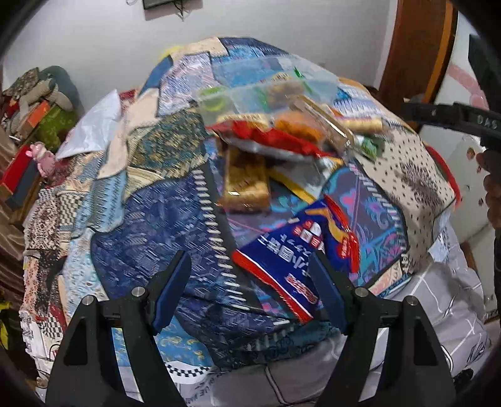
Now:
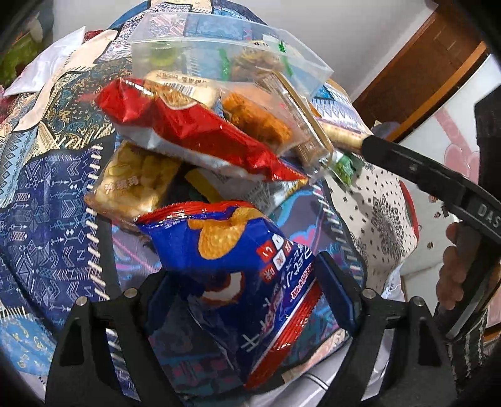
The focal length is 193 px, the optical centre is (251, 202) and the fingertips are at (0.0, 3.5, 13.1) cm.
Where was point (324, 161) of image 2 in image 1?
[349, 145]
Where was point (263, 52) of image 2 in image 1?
[286, 83]
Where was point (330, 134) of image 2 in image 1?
[350, 126]
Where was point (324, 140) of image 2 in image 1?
[345, 132]
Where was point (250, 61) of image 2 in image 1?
[279, 91]
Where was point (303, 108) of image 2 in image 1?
[325, 115]
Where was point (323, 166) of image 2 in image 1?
[351, 149]
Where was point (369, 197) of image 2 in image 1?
[396, 163]
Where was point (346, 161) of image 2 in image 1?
[367, 141]
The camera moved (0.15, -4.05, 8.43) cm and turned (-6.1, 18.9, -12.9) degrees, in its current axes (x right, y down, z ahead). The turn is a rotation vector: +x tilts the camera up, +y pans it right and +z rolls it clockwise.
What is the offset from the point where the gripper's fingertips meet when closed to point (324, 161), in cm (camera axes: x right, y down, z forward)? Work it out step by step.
In image 1: (349, 145)
Lens distortion: too large to triangulate
Depth ≈ 16.4 cm
Right of the camera ≈ 6.7 cm
Down from the camera ≈ -3.7 cm
From the fingertips = (right, down, depth) − fingertips = (6.7, -3.7, 16.4) − (0.0, 3.5, 13.1) = (6.7, -7.2, 3.3) cm
Would closing now pinch that exact spot? no
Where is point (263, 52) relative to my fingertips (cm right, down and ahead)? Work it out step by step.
In image 1: (286, 83)
Lens distortion: too large to triangulate
Depth ≈ 16.5 cm
Right of the camera ≈ 1.3 cm
Down from the camera ≈ -16.5 cm
From the fingertips = (right, down, depth) − fingertips = (1.3, -16.5, 16.5) − (0.0, 3.5, 13.1) = (1.3, -20.0, 3.4) cm
Would closing now pinch that exact spot? no
